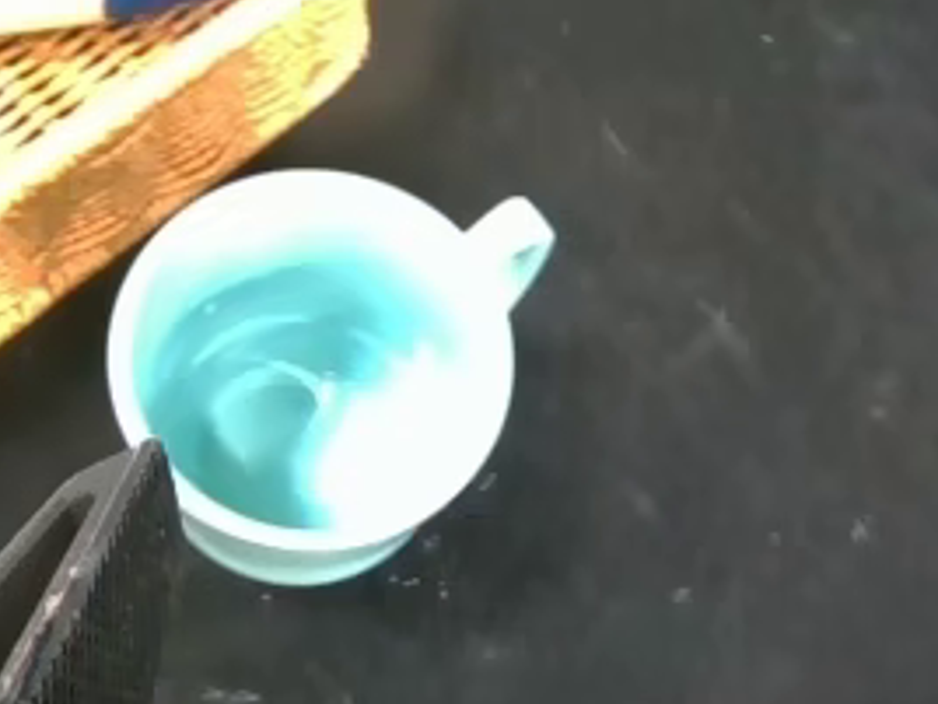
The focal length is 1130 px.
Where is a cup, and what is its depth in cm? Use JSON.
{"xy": [309, 359], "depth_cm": 30.6}
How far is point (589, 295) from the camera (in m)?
0.345
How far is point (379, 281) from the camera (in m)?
0.265
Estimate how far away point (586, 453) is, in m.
0.334
